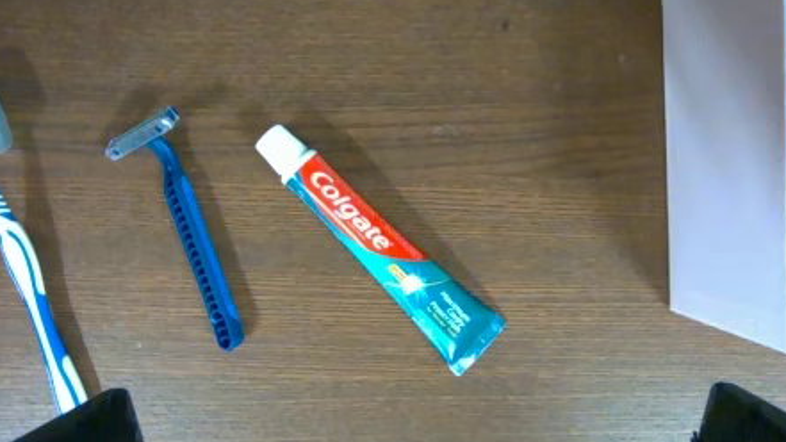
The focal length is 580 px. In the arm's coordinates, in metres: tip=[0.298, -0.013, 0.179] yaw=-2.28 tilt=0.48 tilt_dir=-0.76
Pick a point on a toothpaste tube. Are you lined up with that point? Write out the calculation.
Toothpaste tube: at (457, 321)
Going straight down, the gripper lands at: (413, 296)
Offset right in the image ≈ 0.021 m
Offset up in the image ≈ -0.012 m
Image right, in the arm's axes = (cos(yaw), sin(yaw)) = (cos(-2.28), sin(-2.28)) = (-0.651, -0.759)
Image up, in the arm's axes = (-sin(yaw), cos(yaw)) = (0.759, -0.651)
Move = offset right × image right + offset up × image up = 0.021 × (-0.651, -0.759) + (-0.012) × (0.759, -0.651) = (-0.023, -0.008) m
Goal = tip + move = (0.298, -0.013) + (-0.023, -0.008) = (0.275, -0.021) m
Distance to move = √((-0.023)² + (-0.008)²) = 0.024 m
Lined up (within 0.02 m)? 0.024 ≥ 0.02, so no
